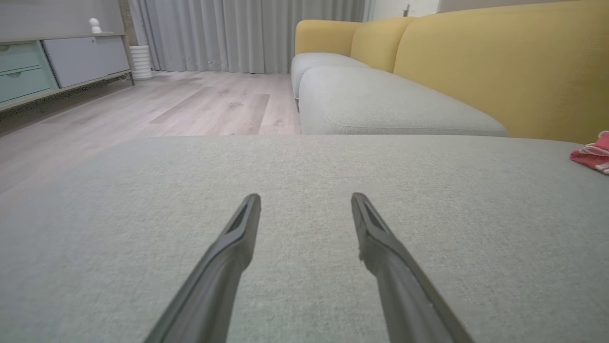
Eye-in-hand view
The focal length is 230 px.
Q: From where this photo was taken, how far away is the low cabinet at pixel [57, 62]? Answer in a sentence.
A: From the lens, the low cabinet at pixel [57, 62] is about 1522 mm away.
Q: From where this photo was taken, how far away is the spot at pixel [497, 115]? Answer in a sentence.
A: From the lens, the spot at pixel [497, 115] is about 748 mm away.
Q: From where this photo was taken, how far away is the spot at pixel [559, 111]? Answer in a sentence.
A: From the lens, the spot at pixel [559, 111] is about 582 mm away.
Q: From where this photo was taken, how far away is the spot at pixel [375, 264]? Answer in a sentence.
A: From the lens, the spot at pixel [375, 264] is about 82 mm away.
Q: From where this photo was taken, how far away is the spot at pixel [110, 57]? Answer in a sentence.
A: From the lens, the spot at pixel [110, 57] is about 2038 mm away.
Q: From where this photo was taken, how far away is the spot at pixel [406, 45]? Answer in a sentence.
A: From the lens, the spot at pixel [406, 45] is about 1370 mm away.
